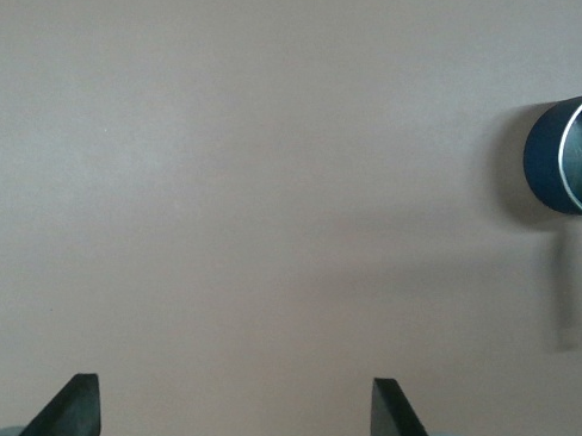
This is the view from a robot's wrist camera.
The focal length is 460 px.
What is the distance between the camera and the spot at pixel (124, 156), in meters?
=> about 0.609 meters
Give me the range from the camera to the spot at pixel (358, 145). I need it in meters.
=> about 0.636 meters
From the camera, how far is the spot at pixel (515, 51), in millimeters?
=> about 645 millimeters
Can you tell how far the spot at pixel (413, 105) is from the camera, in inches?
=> about 25.1 inches
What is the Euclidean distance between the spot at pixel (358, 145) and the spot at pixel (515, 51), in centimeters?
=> about 24.8 centimeters
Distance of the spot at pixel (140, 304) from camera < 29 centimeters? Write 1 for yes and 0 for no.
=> 0
